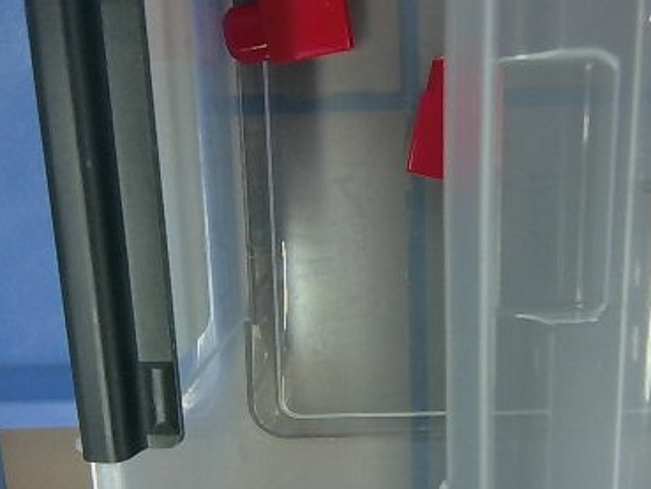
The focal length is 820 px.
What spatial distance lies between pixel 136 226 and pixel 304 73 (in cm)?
17.8

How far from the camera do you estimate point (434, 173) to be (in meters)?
0.380

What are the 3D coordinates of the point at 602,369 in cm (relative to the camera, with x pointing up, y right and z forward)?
(-6.9, 15.2, 43.8)

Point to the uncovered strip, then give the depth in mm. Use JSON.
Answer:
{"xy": [348, 269], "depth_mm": 432}

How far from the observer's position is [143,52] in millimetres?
253

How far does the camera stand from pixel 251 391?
449 mm

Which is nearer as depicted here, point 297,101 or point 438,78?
point 438,78

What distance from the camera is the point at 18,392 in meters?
0.437

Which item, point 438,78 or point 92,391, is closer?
point 92,391

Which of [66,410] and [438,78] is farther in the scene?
[66,410]

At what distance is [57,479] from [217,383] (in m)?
0.128

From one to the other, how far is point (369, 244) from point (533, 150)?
9.7 cm

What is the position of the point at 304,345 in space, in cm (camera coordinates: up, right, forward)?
(-5.4, -1.1, 44.3)

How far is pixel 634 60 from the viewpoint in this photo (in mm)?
402

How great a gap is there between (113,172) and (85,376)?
0.066 m

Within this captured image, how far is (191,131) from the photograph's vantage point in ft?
1.151

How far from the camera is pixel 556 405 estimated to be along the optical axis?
0.443 m

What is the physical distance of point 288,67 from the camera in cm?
41.2
